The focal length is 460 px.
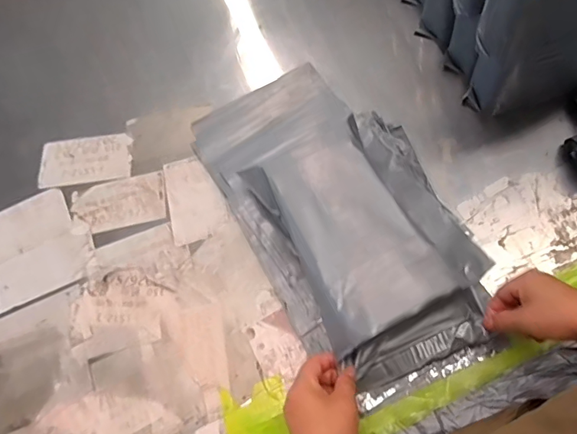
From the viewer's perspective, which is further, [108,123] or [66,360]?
[108,123]

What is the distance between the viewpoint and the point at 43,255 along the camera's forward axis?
0.651 m

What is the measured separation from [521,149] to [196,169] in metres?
0.445

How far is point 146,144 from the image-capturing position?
69.5 cm

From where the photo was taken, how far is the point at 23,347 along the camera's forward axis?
0.608m

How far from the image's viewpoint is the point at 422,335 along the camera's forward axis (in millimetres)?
491

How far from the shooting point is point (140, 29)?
0.755 meters

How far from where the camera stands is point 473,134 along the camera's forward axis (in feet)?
1.984

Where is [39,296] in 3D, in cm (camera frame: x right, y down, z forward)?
(-29.6, 9.7, 63.0)

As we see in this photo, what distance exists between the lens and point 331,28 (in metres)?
0.727

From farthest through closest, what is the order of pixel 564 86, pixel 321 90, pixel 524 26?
pixel 321 90, pixel 564 86, pixel 524 26

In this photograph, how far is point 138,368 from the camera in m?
0.571

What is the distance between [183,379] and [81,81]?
464mm

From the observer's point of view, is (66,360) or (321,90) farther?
(321,90)

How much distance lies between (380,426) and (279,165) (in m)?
0.315

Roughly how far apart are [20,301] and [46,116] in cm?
26.8

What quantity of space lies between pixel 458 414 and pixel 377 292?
169 millimetres

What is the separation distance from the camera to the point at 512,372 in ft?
1.594

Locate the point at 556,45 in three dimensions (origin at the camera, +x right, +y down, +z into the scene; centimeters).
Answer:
(31.5, -20.3, 49.7)

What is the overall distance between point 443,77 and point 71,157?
0.537 meters

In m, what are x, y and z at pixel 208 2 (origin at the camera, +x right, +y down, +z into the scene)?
(-0.119, -0.337, 0.759)

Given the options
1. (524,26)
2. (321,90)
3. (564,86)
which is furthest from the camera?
(321,90)

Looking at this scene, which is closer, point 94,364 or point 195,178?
point 94,364
